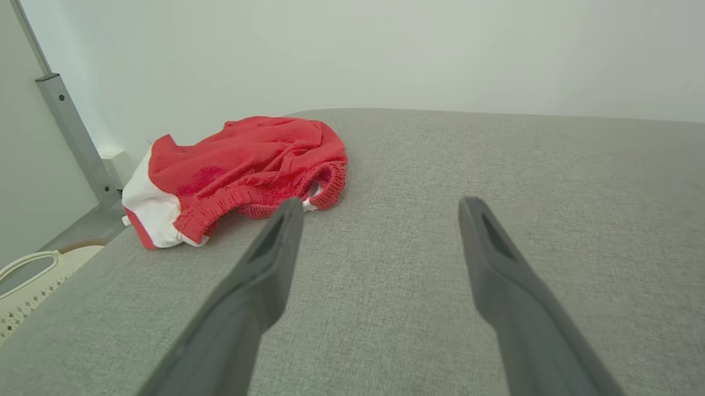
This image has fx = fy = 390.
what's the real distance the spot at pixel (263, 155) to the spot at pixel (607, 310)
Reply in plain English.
The estimated distance from the spot at pixel (607, 310) to the spot at pixel (263, 155) is 11.3in.
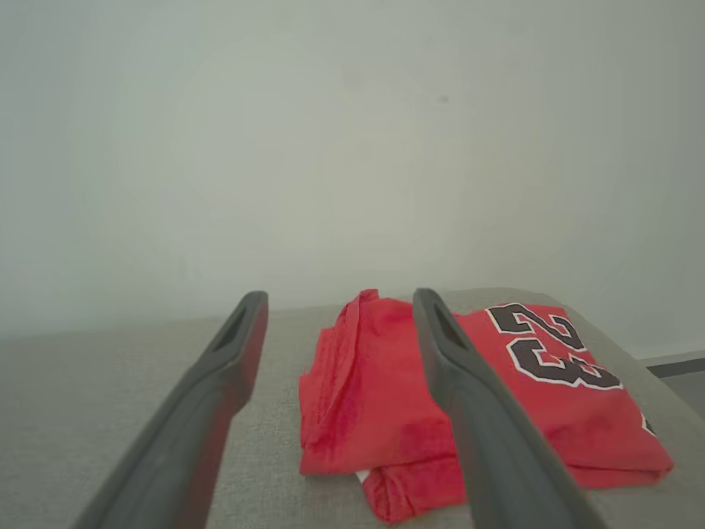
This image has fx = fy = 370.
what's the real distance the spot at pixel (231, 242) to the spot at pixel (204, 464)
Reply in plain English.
The estimated distance from the spot at pixel (204, 464) to the spot at pixel (231, 242) is 19.0in.
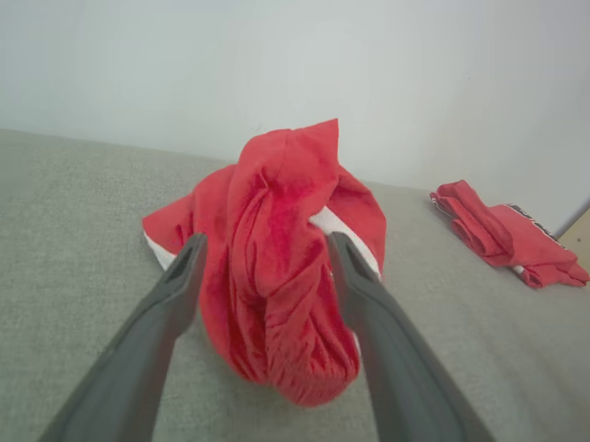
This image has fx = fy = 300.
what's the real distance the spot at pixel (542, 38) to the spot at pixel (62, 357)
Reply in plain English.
The estimated distance from the spot at pixel (62, 357) to the spot at pixel (542, 38) is 35.2in.
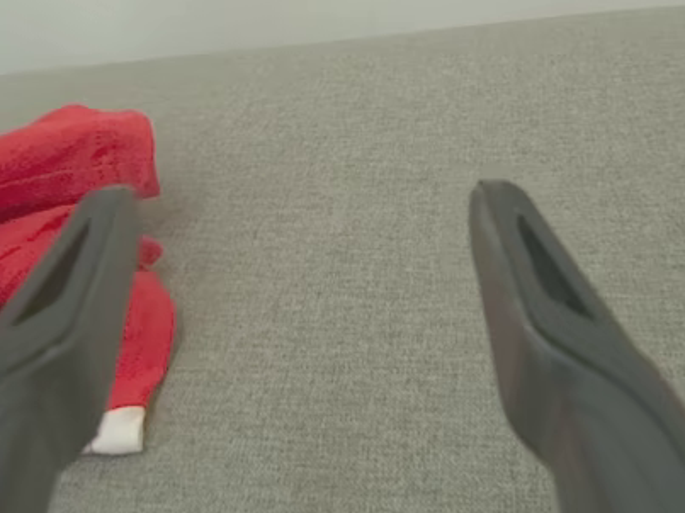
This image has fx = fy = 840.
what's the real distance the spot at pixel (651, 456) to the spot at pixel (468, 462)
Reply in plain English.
The estimated distance from the spot at pixel (468, 462) to the spot at pixel (651, 456) is 4.9in.
